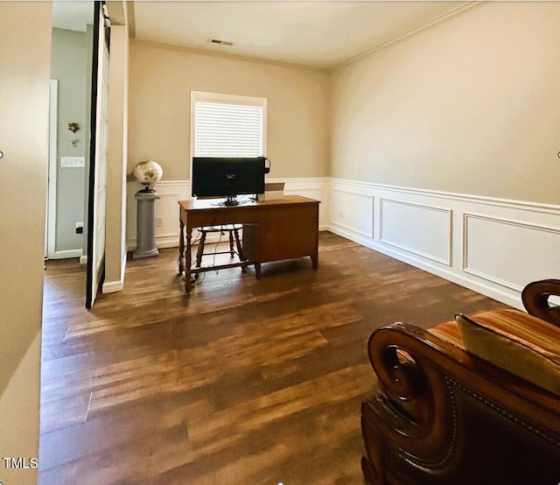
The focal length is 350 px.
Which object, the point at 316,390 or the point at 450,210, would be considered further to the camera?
the point at 450,210

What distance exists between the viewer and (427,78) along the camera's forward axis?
12.3 feet

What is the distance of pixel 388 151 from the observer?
4.38 m

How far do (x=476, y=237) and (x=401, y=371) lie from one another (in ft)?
8.92

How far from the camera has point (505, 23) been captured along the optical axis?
2.94 metres

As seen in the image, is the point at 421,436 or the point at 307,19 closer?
the point at 421,436

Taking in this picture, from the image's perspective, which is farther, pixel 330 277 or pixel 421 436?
pixel 330 277

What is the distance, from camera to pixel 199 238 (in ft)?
15.7

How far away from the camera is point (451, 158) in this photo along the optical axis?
11.5 ft

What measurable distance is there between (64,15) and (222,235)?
3.01m

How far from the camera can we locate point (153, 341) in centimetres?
231

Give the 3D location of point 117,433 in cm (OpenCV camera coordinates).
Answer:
(-72, 84, 153)

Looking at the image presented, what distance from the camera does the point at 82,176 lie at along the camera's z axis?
418 cm

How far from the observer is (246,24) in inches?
148

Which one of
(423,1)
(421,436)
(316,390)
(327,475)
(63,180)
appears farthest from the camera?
(63,180)

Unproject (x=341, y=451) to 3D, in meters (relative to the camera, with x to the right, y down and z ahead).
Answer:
(0.26, 0.87, 1.45)

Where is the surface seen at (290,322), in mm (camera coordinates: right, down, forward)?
(83, 605, 2617)

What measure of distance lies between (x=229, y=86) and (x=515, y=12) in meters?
3.35

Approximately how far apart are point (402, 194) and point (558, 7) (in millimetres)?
2084

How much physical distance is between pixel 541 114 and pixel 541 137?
18 cm

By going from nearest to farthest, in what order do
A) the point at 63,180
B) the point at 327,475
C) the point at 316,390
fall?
the point at 327,475 < the point at 316,390 < the point at 63,180

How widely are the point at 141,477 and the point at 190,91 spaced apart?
451cm

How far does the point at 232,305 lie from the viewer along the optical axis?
9.61 ft
